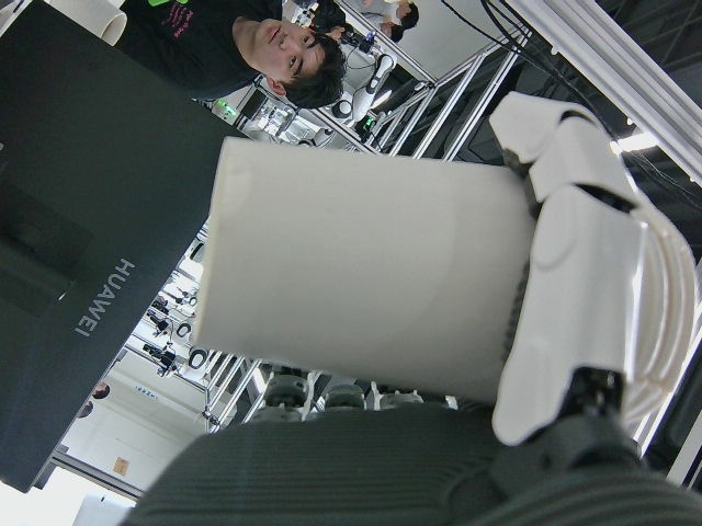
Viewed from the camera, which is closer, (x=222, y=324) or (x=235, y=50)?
(x=222, y=324)

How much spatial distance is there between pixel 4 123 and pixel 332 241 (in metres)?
0.652

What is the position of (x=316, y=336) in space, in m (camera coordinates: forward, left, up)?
(0.118, 0.008, -0.016)

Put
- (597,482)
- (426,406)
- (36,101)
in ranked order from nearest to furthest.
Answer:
1. (597,482)
2. (426,406)
3. (36,101)

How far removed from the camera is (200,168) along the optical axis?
2.092ft

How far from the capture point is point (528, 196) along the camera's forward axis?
0.104 meters

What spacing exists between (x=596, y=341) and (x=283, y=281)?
65mm

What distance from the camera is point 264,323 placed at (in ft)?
0.394

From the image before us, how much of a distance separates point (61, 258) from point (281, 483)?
0.623m

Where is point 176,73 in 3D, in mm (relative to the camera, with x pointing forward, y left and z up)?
(1310, 455, 497)

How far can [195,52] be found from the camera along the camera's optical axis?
1315 millimetres

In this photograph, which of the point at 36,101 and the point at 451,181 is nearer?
the point at 451,181

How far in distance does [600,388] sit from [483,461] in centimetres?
2.5

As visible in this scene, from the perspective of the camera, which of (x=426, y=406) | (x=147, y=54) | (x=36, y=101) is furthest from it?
(x=147, y=54)

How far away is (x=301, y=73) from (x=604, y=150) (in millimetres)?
1306

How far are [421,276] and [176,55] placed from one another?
4.556ft

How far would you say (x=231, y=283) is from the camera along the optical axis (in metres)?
0.116

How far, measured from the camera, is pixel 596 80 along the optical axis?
619mm

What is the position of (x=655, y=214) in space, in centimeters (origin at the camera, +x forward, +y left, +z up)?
(9.5, -5.7, 1.0)

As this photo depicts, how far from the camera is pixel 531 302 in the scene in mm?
85

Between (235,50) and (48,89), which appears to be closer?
(48,89)

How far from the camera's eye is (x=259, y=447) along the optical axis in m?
0.095

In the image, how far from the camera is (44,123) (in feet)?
1.977
